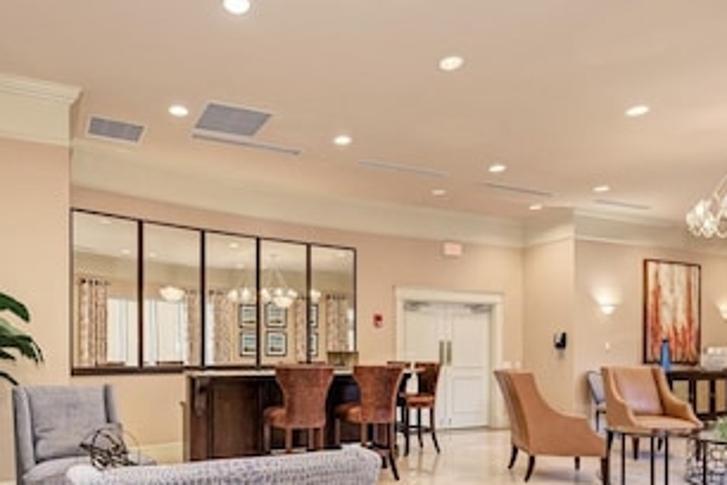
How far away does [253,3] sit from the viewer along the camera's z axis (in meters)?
3.51

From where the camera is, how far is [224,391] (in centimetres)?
525

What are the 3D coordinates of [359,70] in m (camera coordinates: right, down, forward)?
(-0.07, -1.19, 4.41)

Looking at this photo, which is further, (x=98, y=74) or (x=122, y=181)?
(x=122, y=181)

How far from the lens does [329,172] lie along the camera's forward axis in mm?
6881

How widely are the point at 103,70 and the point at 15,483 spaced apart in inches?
120

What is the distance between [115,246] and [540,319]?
6254mm

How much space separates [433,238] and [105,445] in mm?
6054

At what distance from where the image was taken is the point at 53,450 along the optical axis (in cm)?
354

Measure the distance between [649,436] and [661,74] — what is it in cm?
273

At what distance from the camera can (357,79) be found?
4.56 metres

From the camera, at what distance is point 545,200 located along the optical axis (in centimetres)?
842

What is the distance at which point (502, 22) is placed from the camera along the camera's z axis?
386 cm

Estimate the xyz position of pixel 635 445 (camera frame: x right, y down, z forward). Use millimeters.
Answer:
(2714, 2118, 6397)

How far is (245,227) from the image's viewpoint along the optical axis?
23.5 feet

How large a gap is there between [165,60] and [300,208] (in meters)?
3.73

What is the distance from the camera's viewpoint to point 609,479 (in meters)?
5.55

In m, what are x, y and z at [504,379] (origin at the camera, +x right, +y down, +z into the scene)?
(1.27, 1.31, 5.74)

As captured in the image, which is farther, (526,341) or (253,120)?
(526,341)

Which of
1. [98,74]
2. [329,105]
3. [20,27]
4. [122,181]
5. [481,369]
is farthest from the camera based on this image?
[481,369]

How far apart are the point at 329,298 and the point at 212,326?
172cm

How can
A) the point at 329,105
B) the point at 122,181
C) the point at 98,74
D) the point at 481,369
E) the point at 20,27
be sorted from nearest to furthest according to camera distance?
the point at 20,27 → the point at 98,74 → the point at 329,105 → the point at 122,181 → the point at 481,369

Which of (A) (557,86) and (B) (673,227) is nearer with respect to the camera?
(A) (557,86)
